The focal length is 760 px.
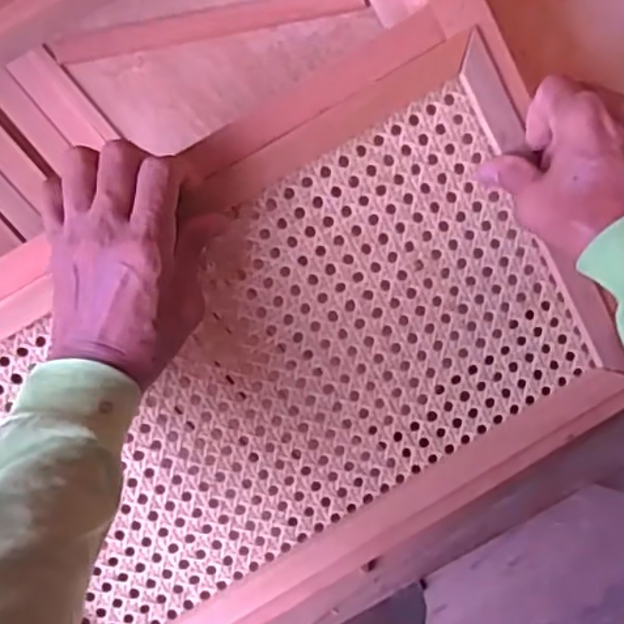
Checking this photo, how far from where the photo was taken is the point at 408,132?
1.680 ft

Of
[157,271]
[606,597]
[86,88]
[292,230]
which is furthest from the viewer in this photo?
[606,597]

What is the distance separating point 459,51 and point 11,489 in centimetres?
37.6

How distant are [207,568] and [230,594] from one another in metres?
0.03

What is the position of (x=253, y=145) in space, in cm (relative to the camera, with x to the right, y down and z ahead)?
(-3.7, -10.3, 48.6)

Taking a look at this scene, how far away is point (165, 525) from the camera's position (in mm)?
512

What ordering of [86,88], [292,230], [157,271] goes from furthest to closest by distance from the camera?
[86,88] → [292,230] → [157,271]

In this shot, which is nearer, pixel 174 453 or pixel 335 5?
pixel 174 453

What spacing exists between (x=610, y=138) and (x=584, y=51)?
219 millimetres

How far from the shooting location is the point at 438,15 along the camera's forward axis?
19.71 inches

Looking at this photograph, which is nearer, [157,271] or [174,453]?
[157,271]

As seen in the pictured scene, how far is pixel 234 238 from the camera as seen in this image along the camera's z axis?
0.50m

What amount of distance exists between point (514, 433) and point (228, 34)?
0.36 metres

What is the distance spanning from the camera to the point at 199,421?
0.51 m

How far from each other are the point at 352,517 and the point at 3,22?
1.261 ft

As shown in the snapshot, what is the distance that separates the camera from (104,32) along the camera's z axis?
22.66 inches

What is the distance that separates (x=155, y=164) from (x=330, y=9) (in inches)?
9.34

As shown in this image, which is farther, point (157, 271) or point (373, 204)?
point (373, 204)

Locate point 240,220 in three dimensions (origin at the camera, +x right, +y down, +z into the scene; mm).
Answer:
(-47, -58, 499)

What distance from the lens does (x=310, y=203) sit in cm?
50.6

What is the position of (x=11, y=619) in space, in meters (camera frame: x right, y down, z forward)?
(-0.132, 0.135, 0.320)

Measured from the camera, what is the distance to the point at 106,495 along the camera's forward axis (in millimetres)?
396

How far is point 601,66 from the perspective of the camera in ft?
2.02
